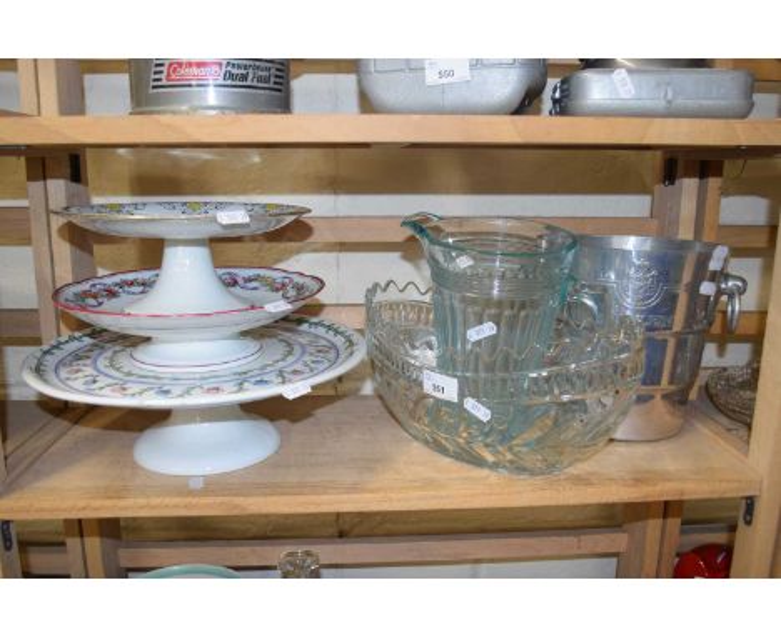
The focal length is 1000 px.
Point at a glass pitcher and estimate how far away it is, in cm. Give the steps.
Location: (493, 289)
Endpoints: (489, 219), (499, 372)
Apparent size = sqrt((499 - 489)**2 + (372 - 219)**2) = 153 px
True size ~ 14.1 cm
Distance from the camera = focal length * true size / apparent size = 1000 * 14.1 / 153 = 92.2 cm
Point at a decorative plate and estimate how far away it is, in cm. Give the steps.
Location: (149, 389)
Endpoints: (25, 379), (362, 356)
Apparent size = sqrt((362 - 25)**2 + (379 - 356)**2) = 338 px
True size ~ 30.2 cm
Distance from the camera = focal length * true size / apparent size = 1000 * 30.2 / 338 = 89.3 cm
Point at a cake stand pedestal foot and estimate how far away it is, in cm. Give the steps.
Location: (206, 442)
Endpoints: (134, 449), (277, 434)
Apparent size = sqrt((277 - 134)**2 + (449 - 434)**2) = 144 px
True size ~ 13.3 cm
Distance from the camera = focal length * true size / apparent size = 1000 * 13.3 / 144 = 92.4 cm
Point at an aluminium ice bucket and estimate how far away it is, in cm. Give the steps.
Location: (663, 314)
Endpoints: (649, 237), (675, 434)
Apparent size = sqrt((675 - 649)**2 + (434 - 237)**2) = 199 px
True size ~ 18.5 cm
Distance from the camera = focal length * true size / apparent size = 1000 * 18.5 / 199 = 93.0 cm
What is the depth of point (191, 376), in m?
0.87
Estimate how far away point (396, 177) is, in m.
1.16
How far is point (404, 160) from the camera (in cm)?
115.6
